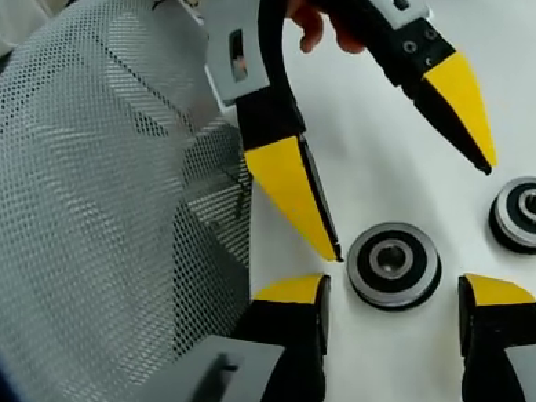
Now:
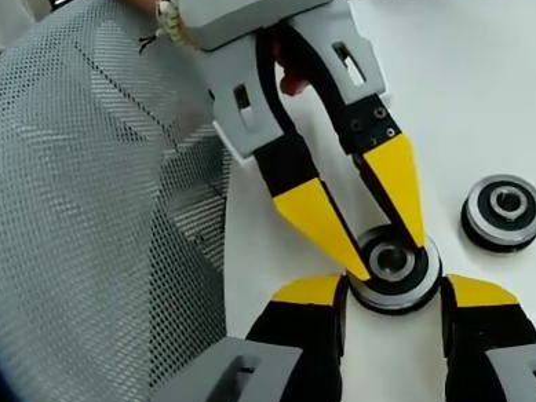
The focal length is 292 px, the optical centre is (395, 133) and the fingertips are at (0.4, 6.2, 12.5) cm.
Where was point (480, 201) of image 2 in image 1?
[509, 203]
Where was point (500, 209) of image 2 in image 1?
[528, 212]
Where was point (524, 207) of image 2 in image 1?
out of view
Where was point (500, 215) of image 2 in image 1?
[528, 218]
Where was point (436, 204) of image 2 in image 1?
[464, 204]
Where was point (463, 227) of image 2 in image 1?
[490, 228]
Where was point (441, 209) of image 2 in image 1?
[469, 210]
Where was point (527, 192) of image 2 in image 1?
out of view
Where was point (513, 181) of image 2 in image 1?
out of view
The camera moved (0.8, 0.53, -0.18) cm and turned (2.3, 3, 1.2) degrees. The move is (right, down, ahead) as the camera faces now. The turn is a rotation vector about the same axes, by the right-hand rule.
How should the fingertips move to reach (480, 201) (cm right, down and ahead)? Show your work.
Same point in image 1: (509, 203)
Lens distortion: too large to triangulate
Depth by eye ≈ 14.2 cm
Right of the camera ≈ 4.3 cm
Down from the camera ≈ 3.5 cm
Offset = (right, down, depth) − fingertips = (4.3, 3.5, 14.2) − (0.4, 6.2, 12.5) = (3.9, -2.7, 1.7) cm
Is that point where the fingertips would close? no
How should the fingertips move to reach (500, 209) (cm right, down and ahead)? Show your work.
Same point in image 1: (528, 212)
Lens distortion: too large to triangulate
Depth by eye ≈ 13.3 cm
Right of the camera ≈ 5.2 cm
Down from the camera ≈ 3.8 cm
Offset = (right, down, depth) − fingertips = (5.2, 3.8, 13.3) − (0.4, 6.2, 12.5) = (4.8, -2.4, 0.8) cm
Is that point where the fingertips would close? no
